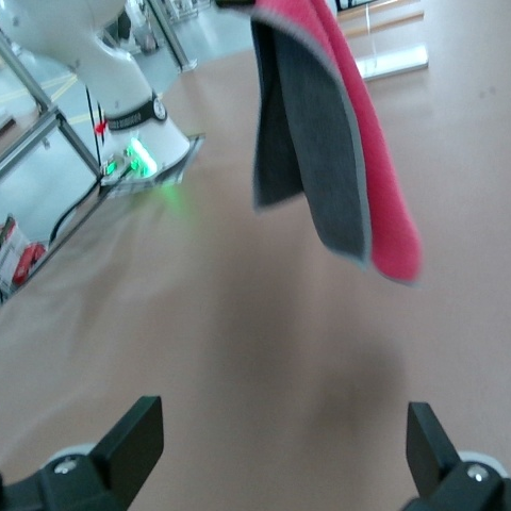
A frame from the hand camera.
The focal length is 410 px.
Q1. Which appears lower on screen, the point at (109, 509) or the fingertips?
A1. the point at (109, 509)

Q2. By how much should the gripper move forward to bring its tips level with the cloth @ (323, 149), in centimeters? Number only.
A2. 14.7

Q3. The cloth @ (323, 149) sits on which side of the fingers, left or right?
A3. right

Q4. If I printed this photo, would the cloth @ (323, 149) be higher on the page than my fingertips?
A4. yes

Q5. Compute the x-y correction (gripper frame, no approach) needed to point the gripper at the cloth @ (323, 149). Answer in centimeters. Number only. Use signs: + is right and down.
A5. [2.0, -12.1]

